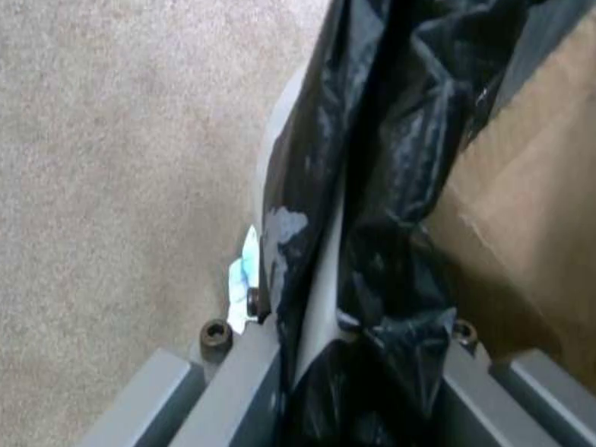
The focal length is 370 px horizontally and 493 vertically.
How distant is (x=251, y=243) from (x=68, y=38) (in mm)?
252

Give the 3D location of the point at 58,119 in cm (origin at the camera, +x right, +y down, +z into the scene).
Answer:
(-22.1, -7.2, 32.6)

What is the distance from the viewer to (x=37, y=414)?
0.29 m

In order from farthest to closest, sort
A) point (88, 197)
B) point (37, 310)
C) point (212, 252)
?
point (212, 252), point (88, 197), point (37, 310)

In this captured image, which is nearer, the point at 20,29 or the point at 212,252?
the point at 20,29

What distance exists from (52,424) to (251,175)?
0.962 feet

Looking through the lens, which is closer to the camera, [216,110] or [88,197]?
[88,197]

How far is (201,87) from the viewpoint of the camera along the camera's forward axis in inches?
17.50

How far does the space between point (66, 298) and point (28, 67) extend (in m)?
0.16

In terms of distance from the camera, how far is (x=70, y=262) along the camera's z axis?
323mm

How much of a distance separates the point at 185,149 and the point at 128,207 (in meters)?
0.09

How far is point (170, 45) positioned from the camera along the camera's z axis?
42.2 cm

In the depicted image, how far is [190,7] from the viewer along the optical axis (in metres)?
0.45

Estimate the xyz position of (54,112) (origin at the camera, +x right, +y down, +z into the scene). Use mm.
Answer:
(-223, -76, 325)

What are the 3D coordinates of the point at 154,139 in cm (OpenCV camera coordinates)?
(-15.5, -6.8, 39.2)

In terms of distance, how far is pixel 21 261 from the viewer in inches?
11.65

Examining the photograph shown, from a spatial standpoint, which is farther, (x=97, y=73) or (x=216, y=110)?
(x=216, y=110)

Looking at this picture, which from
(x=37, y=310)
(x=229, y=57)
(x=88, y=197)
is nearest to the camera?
(x=37, y=310)

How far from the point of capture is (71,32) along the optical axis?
1.129 ft

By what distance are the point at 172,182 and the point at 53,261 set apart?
5.18 inches

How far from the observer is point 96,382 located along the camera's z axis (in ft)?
1.08

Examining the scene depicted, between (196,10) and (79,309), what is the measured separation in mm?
302

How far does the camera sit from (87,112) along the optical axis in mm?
346
